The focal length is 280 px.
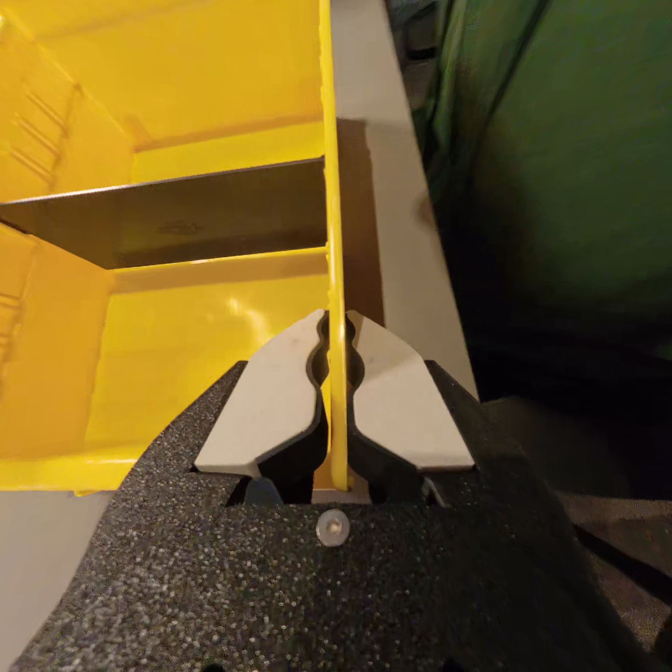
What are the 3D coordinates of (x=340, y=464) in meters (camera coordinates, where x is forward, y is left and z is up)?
(0.099, -0.002, -0.045)

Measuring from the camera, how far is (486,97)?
0.580 ft

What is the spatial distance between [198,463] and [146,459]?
0.012 metres

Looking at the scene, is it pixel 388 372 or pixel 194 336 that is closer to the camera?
pixel 388 372

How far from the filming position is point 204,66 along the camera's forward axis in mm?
204

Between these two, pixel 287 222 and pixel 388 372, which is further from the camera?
pixel 287 222

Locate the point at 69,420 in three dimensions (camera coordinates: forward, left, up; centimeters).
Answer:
(18.7, 17.7, -5.6)

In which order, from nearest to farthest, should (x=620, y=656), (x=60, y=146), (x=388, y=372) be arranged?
(x=620, y=656)
(x=388, y=372)
(x=60, y=146)

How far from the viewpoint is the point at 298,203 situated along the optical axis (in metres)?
0.162

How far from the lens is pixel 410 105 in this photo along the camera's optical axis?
31.1 centimetres

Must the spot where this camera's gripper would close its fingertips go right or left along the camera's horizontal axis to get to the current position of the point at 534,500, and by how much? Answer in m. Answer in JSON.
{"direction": "right", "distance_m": 0.041}

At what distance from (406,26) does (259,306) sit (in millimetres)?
405

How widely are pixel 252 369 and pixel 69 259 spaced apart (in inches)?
7.91

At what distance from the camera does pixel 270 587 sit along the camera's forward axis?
0.043 meters

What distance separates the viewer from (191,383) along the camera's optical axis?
0.640 ft

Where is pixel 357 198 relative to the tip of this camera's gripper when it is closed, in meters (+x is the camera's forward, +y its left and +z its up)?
(0.079, -0.017, 0.098)

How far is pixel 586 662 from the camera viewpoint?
0.120 feet

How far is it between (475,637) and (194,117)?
1.075ft

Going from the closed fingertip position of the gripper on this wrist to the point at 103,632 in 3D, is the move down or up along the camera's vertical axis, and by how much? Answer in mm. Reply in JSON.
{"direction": "down", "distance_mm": 51}

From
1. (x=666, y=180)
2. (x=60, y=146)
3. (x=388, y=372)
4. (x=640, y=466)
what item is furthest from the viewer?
(x=640, y=466)

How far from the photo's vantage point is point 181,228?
180 mm

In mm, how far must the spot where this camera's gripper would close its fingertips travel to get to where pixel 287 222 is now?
77

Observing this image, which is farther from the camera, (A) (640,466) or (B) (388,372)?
(A) (640,466)

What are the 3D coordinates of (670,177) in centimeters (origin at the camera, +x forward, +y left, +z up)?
(11.8, -14.0, 6.6)

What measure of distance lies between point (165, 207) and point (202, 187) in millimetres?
30

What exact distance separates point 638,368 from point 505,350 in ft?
0.306

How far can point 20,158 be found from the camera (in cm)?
17.5
